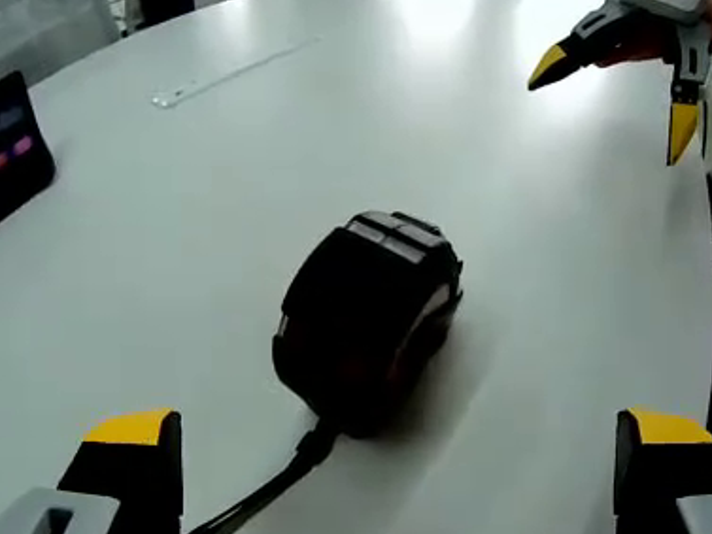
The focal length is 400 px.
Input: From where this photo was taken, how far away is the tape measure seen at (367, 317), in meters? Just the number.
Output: 0.128
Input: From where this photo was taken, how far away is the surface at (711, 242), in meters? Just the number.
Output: 0.239
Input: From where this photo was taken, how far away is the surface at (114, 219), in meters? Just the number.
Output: 0.296
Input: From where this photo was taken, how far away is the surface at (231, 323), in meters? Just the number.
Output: 0.227
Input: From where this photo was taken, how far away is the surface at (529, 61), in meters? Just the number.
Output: 0.513
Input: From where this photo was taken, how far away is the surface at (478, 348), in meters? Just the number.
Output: 0.207
